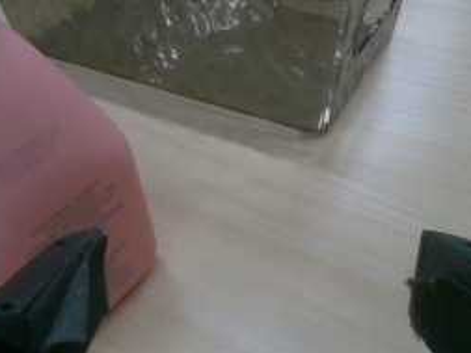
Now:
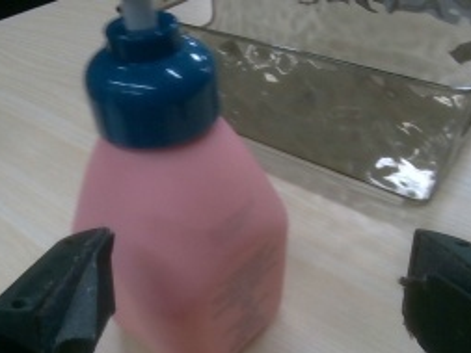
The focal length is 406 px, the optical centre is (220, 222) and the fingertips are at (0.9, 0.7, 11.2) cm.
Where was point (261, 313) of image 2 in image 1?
[123, 264]
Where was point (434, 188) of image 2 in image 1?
[331, 116]
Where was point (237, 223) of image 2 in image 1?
[38, 155]
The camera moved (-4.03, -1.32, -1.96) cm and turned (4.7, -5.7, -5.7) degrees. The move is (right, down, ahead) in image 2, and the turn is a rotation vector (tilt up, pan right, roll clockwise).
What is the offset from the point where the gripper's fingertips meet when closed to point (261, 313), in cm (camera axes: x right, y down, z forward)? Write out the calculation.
Same point in image 1: (123, 264)
Lens distortion: small
With the camera's turn undone = (123, 264) rotated by (-4.7, 5.7, 5.7) degrees = (159, 289)
Parallax in x = 159 − 261 = -102 px
Pixels from centre = 159 − 220 = -61 px
Depth = (focal length × move right − pixels from centre × move ahead) ÷ parallax = (406 × (-4.03) − (-61) × (-1.96)) ÷ (-102) = (-1636.18 − 119.56) ÷ (-102) = -1755.74 ÷ (-102) = 17.2 cm
Right of the camera = (x − centre x) × depth ÷ focal length = (261 − 220) × 17.2 ÷ 406 = 1.7 cm
Down from the camera = (y − centre y) × depth ÷ focal length = (313 − 222) × 17.2 ÷ 406 = 3.9 cm
From the fingertips = (right, down, depth) − fingertips = (1.7, 3.9, 17.2) − (0.9, 0.7, 11.2) = (0.8, 3.2, 6.0) cm
Is that point where the fingertips would close? no
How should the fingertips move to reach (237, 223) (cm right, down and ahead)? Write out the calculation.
Same point in image 1: (38, 155)
Lens distortion: small
With the camera's turn undone = (38, 155) rotated by (-4.7, 5.7, 5.7) degrees = (92, 176)
Parallax in x = 92 − 237 = -145 px
Pixels from centre = 92 − 220 = -128 px
Depth = (focal length × move right − pixels from centre × move ahead) ÷ parallax = (406 × (-4.03) − (-128) × (-1.96)) ÷ (-145) = (-1636.18 − 250.88) ÷ (-145) = -1887.06 ÷ (-145) = 13.0 cm
Right of the camera = (x − centre x) × depth ÷ focal length = (237 − 220) × 13.0 ÷ 406 = 0.5 cm
Down from the camera = (y − centre y) × depth ÷ focal length = (223 − 222) × 13.0 ÷ 406 = 0.0 cm
From the fingertips = (right, down, depth) − fingertips = (0.5, 0.0, 13.0) − (0.9, 0.7, 11.2) = (-0.4, -0.7, 1.8) cm
Is that point where the fingertips would close? no
